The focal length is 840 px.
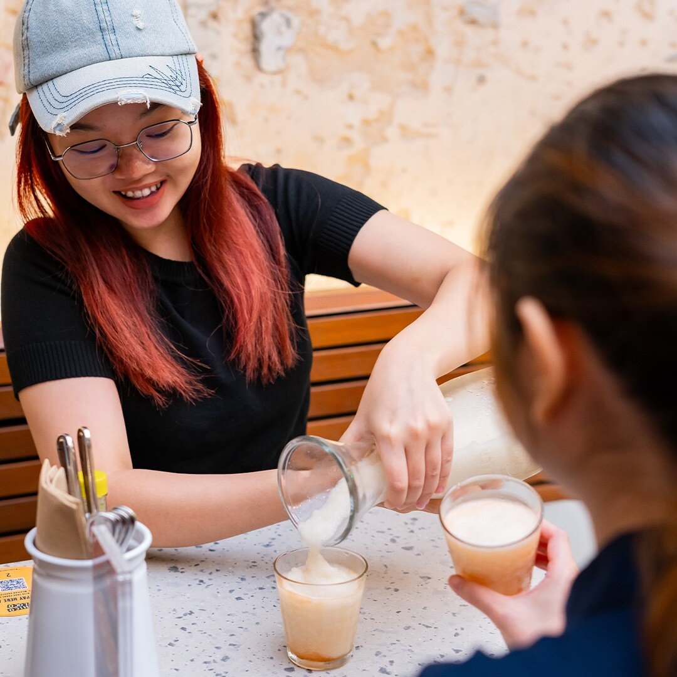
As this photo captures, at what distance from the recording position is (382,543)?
3.96 feet

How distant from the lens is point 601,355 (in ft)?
1.73

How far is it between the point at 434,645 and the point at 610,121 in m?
0.66

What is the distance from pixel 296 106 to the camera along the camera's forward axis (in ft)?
8.68

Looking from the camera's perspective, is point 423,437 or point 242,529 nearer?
point 423,437

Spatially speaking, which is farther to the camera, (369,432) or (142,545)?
(369,432)

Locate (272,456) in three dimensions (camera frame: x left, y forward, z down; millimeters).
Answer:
(127, 1622, 229)

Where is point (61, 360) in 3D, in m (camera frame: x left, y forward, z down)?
(0.43, 1.30, 0.03)

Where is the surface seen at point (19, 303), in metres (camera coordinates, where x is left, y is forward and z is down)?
(0.52, 1.36, -0.06)

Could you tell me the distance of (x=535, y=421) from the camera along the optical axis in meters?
0.60

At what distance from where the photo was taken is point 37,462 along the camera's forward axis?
2133 millimetres

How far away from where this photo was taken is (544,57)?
2885mm

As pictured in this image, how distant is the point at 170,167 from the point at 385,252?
17.2 inches

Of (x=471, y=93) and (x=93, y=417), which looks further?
(x=471, y=93)

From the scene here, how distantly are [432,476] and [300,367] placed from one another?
63 centimetres

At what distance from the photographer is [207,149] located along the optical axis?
1465 mm

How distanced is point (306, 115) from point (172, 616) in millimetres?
1947

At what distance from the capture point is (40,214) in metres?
1.44

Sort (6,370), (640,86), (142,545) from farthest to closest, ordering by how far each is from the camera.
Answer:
(6,370), (142,545), (640,86)

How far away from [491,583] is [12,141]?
2.07 m

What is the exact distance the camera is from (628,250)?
19.7 inches

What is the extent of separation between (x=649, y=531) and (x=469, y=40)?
2.52m

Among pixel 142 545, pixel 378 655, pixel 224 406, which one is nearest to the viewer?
pixel 142 545
